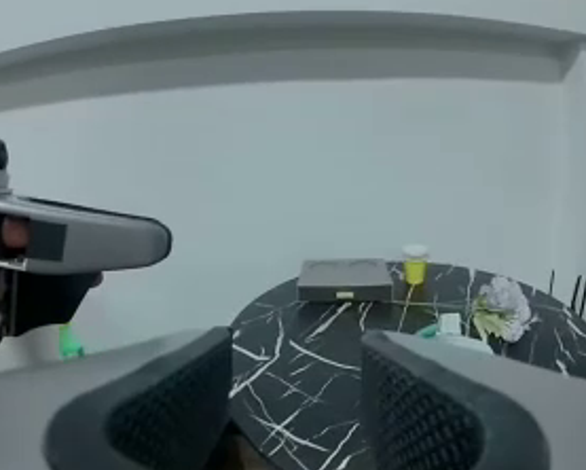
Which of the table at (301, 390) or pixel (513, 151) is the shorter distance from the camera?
That would be the table at (301, 390).

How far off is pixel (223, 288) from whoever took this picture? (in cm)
Close to 105.9 centimeters.

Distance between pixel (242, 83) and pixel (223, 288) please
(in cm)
Just about 66.4 centimeters.

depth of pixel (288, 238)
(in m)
I'd say 1.024 meters.

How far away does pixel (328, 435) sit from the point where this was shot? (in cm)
Close to 44.0 centimeters.

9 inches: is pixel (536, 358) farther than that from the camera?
yes

